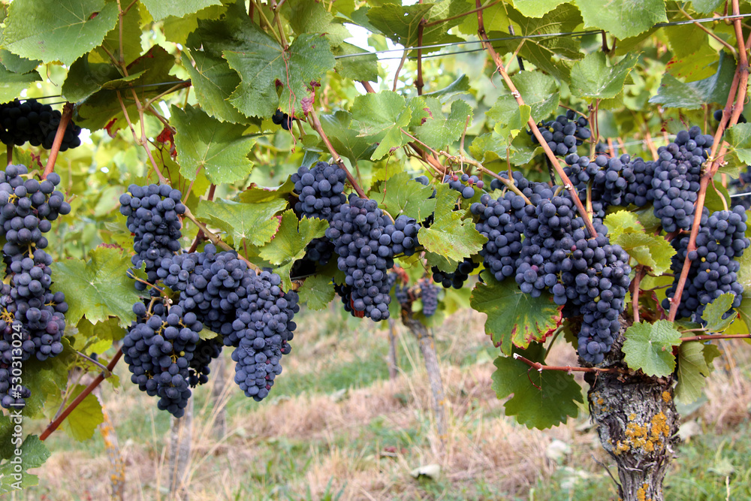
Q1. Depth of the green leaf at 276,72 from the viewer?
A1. It's 27 inches away.

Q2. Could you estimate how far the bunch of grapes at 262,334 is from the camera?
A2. Roughly 26 inches.

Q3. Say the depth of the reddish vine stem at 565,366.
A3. The reddish vine stem at 565,366 sits about 29 inches away.

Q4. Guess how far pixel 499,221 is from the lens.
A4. Estimated at 27 inches.

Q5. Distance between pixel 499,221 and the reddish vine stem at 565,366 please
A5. They're about 8 inches apart.

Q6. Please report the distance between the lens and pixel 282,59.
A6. Depth: 27 inches.

